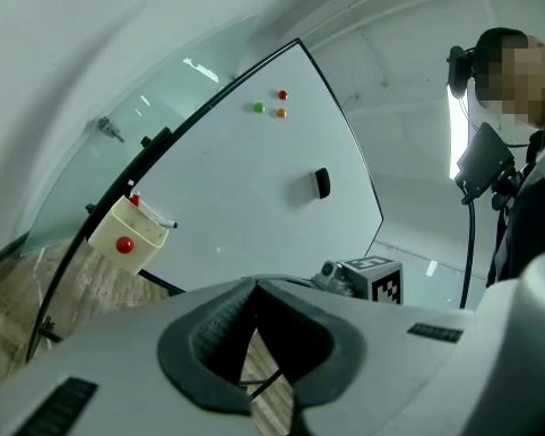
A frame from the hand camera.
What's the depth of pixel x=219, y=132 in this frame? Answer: 37.4 cm.
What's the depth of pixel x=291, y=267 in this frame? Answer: 64.4 cm.
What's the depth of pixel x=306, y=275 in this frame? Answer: 71.2 cm.
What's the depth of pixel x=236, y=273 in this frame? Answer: 51.3 cm.
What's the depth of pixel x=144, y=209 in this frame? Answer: 32.4 cm.
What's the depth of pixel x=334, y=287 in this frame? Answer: 19.5 cm.
